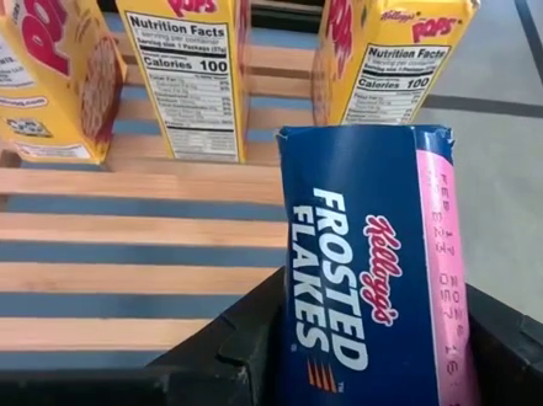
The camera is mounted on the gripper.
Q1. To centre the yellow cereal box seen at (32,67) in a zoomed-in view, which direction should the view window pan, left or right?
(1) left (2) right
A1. 1

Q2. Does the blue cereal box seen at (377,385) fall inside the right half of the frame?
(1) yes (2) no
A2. 1

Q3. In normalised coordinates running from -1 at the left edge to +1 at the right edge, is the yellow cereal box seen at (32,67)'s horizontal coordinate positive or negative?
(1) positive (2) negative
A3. 2

